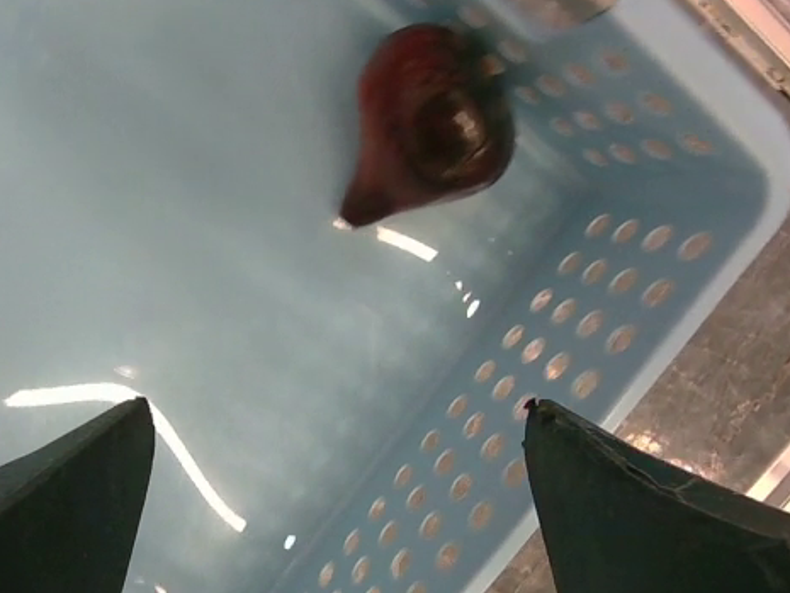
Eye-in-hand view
[INFO] the red fruit left or right of hand: right
[INFO] the blue basket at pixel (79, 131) L/R of the jaws: left
[INFO] the blue basket forward distance from tips along the gripper's pointing direction: 0.097 metres
[INFO] the red fruit ahead of fingertips along the gripper's pointing direction: 0.072 metres
